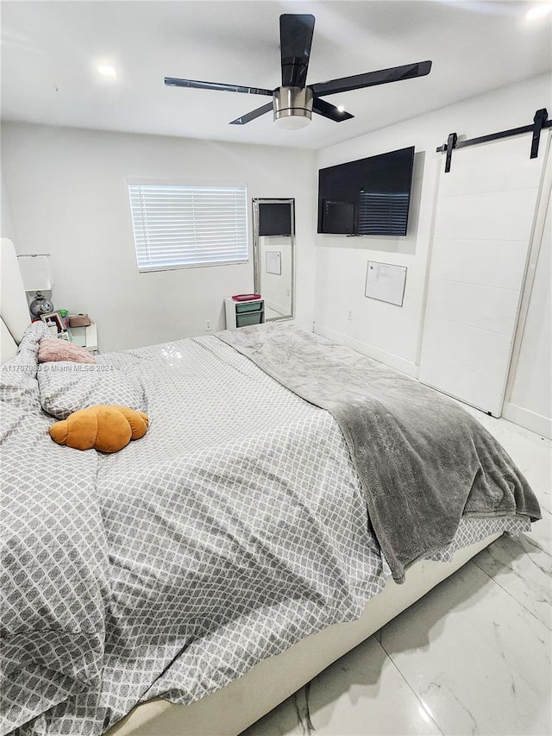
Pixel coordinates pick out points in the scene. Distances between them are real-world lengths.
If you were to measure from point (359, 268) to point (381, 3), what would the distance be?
289cm

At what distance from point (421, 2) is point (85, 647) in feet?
8.61

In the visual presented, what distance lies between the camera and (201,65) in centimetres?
215

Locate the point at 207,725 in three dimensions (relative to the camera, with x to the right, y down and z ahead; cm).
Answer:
(-20, 103, 106)

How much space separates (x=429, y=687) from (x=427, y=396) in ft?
3.81

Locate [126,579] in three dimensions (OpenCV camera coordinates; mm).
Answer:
(-394, 556, 964)

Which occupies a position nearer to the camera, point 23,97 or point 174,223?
point 23,97

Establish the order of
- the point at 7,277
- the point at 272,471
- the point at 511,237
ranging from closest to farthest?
the point at 272,471 → the point at 7,277 → the point at 511,237

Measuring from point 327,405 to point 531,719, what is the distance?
1.28m

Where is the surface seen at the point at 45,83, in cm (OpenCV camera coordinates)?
(-149, -184, 237)

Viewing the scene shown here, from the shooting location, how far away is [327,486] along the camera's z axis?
52.2 inches

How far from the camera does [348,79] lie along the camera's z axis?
1.79 metres

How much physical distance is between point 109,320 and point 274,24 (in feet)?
10.3

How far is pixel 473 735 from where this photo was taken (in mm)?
1220

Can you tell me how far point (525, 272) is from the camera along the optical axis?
9.00 ft

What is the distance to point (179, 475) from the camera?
116cm

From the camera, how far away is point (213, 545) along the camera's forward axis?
1.09 metres

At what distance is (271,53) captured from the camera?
2053mm

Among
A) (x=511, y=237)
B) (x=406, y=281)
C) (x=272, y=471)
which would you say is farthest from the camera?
(x=406, y=281)

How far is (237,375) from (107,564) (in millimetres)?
1322

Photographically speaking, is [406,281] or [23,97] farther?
[406,281]

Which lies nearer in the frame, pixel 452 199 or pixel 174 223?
pixel 452 199

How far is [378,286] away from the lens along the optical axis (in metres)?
4.18
